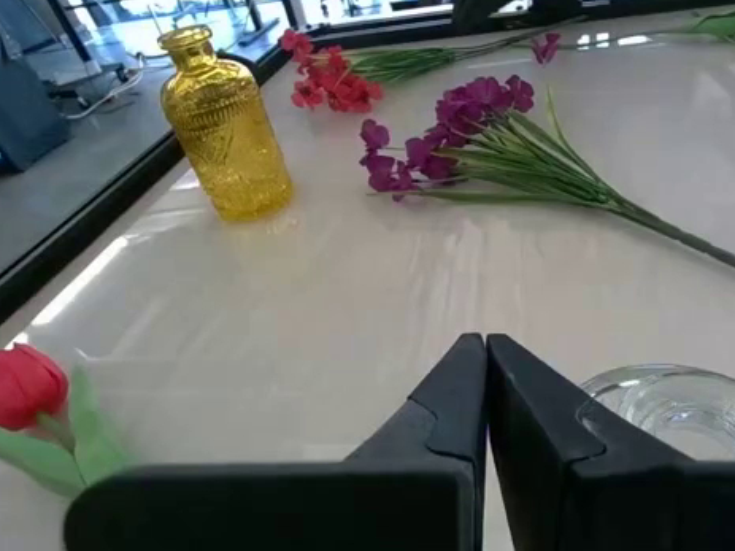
Input: Suppose the yellow vase is rotated so it points at the broad green leaf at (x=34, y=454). Does it then point left or right in the camera's view?
A) right B) left
Output: B
Input: If the broad green leaf were pulled directly toward the yellow vase, would it move to the left or right in the image?
A) right B) left
Output: A
Input: If this photo were flipped upside down, would the yellow vase appear above the broad green leaf?
A) yes B) no
Output: B
Input: Suppose the gripper picks items starting from the bottom of the frame and working up. Which of the broad green leaf or the yellow vase does it pick first?
A) the yellow vase B) the broad green leaf
Output: B
